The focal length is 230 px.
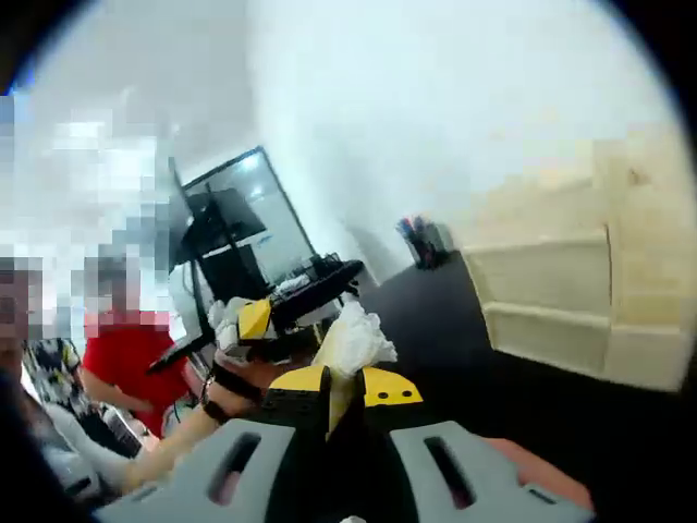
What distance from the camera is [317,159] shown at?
1.14 metres

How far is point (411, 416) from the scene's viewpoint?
0.06 meters

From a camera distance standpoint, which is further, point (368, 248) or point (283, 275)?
point (283, 275)

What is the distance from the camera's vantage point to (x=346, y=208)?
1142 millimetres

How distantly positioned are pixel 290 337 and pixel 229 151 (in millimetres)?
2563

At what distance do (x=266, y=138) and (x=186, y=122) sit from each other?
2.782 ft

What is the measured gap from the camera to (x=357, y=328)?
129 millimetres

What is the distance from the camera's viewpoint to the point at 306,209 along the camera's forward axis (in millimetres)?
1932

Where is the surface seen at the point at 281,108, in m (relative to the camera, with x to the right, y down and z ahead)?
(-0.414, -0.965, 1.179)

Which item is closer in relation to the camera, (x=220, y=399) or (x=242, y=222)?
(x=220, y=399)

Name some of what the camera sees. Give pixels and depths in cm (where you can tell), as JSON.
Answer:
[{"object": "pouch", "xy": [351, 340], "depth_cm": 12.3}, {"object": "mesh pen holder", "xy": [419, 242]}]

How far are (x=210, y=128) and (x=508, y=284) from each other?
2328 mm

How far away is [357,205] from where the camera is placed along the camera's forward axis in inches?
39.84

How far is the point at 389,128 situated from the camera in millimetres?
555

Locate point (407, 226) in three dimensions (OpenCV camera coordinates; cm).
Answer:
(15.7, -9.1, 57.9)

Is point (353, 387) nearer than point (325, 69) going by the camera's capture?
Yes

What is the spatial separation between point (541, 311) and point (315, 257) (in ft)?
4.29

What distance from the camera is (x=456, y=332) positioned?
26.3cm
